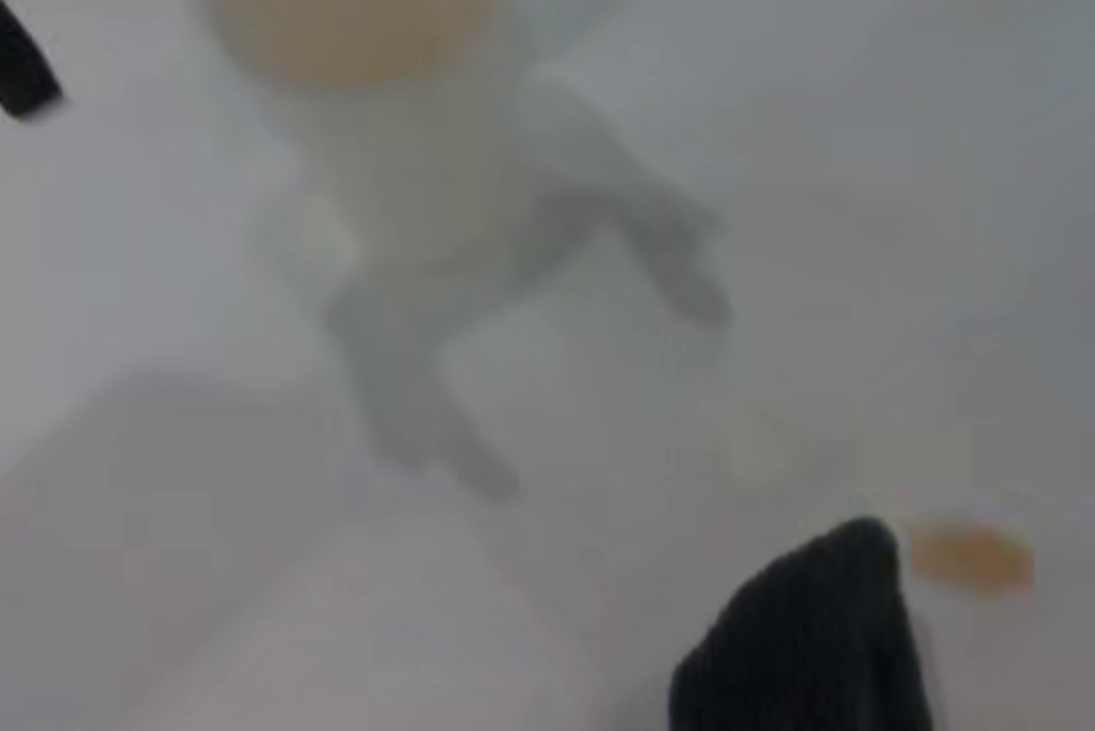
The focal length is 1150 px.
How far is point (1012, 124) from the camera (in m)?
0.330
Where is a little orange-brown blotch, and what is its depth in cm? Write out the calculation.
Position in the image: (966, 553)
Opposite edges: (913, 559), (1033, 559)
Size in the image = 1033 − 913 = 120 px
Actual size ≈ 2.6 cm
Distance = focal length × actual size / size in the image = 1150 × 2.6 / 120 = 24.9 cm
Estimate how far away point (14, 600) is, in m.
0.283
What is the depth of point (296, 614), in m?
0.273
